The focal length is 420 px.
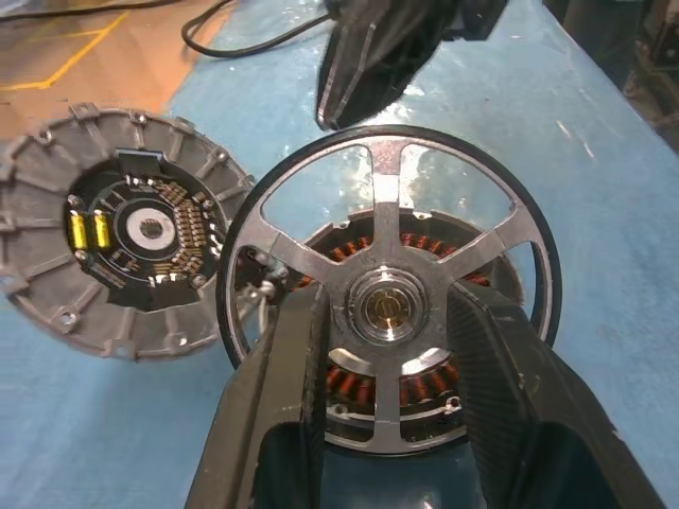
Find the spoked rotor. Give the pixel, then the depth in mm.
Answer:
[388, 292], 101 mm

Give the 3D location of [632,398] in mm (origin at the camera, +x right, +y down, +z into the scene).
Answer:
(103, 49, 145)

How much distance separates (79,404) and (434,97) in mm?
293

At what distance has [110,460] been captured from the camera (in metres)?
0.156

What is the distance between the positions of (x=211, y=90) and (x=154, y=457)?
0.320m

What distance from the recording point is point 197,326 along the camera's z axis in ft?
0.458

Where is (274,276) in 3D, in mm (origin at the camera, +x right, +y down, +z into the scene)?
(-26, 7, 163)

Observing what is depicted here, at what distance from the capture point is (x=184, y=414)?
16.4 centimetres

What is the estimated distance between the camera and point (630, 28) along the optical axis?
86.2 cm

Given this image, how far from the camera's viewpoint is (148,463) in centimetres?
15.3

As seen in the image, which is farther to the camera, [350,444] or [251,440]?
[350,444]

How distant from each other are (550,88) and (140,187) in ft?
0.947

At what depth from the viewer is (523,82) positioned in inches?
12.22

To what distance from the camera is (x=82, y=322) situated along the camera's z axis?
12.1cm

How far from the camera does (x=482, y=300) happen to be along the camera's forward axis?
8.5 centimetres

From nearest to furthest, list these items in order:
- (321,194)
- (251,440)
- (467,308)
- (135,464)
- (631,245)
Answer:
(251,440) → (467,308) → (135,464) → (631,245) → (321,194)

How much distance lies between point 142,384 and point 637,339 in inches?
7.95

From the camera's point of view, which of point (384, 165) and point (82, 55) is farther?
point (82, 55)
